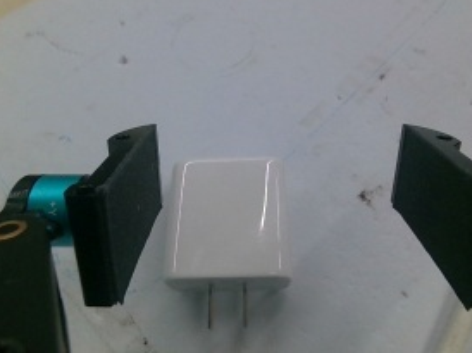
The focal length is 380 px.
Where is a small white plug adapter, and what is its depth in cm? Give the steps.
Location: (229, 221)
Edges: (167, 241), (285, 241)
Size in pixels = 285 - 167 = 118 px
Physical size ≈ 4.3 cm
Distance = focal length * physical size / size in pixels = 380 * 4.3 / 118 = 13.8 cm
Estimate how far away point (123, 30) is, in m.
0.234
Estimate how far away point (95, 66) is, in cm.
21.9
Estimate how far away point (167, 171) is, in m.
0.184
